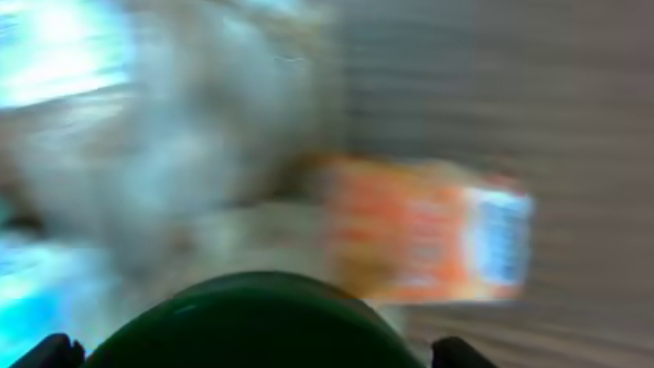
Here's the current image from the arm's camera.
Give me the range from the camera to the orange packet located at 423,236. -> Approx. 0.190 metres.
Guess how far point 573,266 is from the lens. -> Approx. 0.229 metres.
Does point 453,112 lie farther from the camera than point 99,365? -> Yes.
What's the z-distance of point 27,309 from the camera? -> Approx. 0.170 metres.
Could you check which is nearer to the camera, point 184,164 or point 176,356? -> Point 176,356.
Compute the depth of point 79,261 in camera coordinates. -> Approx. 0.174 metres.
